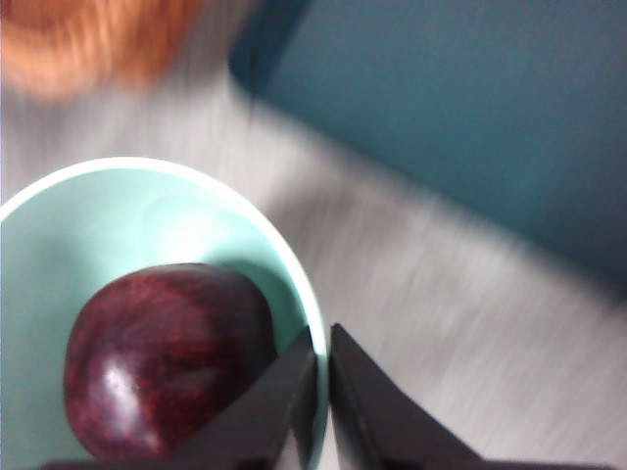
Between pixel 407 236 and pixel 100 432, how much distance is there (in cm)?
14.5

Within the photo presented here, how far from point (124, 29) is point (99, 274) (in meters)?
0.12

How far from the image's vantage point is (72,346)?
4.48 inches

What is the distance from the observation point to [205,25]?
0.856 ft

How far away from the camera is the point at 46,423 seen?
137mm

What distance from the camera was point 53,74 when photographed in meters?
0.20

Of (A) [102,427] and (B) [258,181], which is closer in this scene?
(A) [102,427]

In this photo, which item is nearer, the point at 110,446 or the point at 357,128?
the point at 110,446

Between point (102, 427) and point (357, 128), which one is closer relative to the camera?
point (102, 427)

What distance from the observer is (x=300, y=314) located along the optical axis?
5.31 inches

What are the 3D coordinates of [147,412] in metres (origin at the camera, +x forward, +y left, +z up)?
(0.101, 0.040, -0.041)

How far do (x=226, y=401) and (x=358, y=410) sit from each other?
41mm

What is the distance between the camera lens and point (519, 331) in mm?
186

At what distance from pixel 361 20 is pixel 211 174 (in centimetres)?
11.4

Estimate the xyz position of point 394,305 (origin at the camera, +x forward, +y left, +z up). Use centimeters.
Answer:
(20.1, -3.3, -3.3)

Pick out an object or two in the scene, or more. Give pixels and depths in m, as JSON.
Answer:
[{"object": "plum", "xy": [166, 358], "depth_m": 0.105}, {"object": "bowl", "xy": [99, 236], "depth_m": 0.145}]

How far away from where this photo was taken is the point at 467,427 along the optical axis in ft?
0.60

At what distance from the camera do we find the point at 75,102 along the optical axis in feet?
0.90
